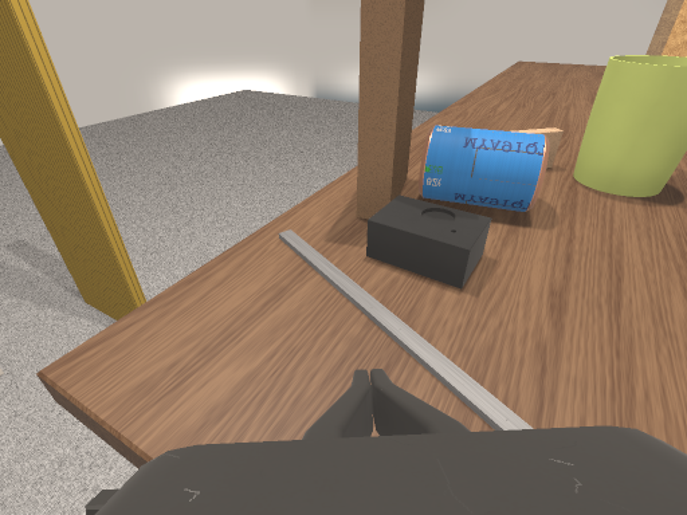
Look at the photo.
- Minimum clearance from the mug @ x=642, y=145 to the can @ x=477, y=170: 8cm
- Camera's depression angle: 34°
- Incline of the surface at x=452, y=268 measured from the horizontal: 90°
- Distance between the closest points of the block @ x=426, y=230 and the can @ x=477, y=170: 5cm
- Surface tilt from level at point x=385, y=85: 90°
